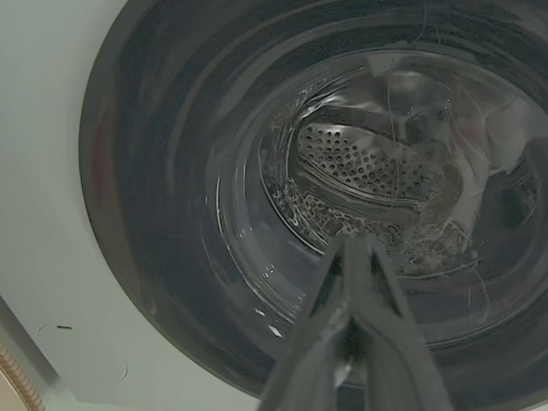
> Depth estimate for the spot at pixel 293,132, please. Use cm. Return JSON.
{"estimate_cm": 40.6}
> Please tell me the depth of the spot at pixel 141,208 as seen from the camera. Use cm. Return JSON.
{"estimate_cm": 40.1}
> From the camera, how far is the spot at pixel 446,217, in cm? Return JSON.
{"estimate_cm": 41.9}
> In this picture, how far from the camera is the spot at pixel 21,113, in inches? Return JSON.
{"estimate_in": 16.2}
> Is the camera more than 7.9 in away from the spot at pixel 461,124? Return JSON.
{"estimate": true}
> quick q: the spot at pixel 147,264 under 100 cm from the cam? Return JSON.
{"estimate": true}
